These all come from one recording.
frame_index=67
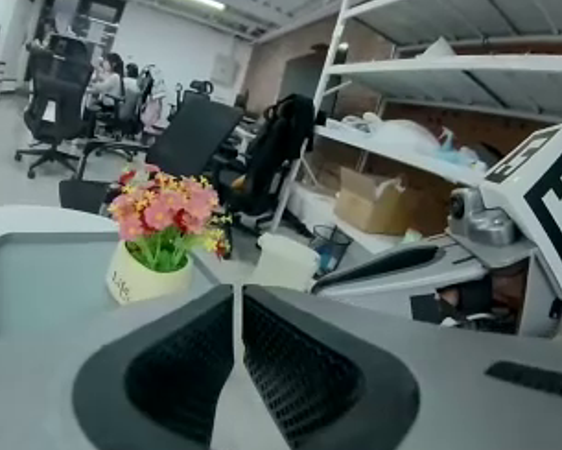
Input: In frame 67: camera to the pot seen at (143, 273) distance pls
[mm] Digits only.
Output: 328
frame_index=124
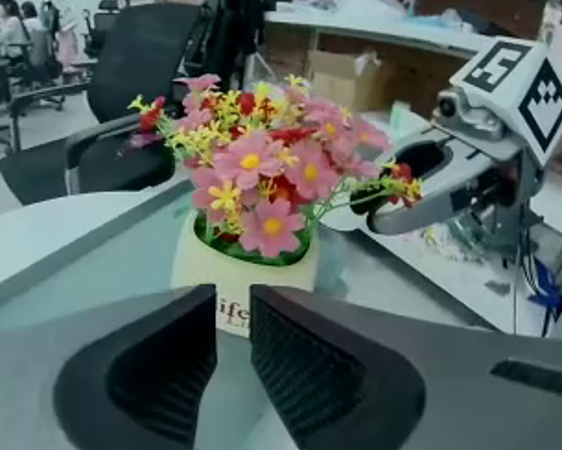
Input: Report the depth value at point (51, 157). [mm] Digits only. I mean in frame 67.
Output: 1832
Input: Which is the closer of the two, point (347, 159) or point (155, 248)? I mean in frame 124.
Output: point (347, 159)
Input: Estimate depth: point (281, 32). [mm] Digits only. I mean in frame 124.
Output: 1917
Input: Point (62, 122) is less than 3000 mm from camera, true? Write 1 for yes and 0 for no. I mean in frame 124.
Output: 1
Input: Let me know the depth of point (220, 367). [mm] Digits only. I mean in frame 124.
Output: 212
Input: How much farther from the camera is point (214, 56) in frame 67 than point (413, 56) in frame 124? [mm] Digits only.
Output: 2767
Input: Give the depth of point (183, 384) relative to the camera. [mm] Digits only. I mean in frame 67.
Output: 84
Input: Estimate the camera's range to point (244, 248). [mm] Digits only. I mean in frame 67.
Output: 2100
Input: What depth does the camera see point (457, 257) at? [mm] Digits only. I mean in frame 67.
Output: 163
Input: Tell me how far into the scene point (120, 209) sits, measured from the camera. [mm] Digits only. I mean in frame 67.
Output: 281
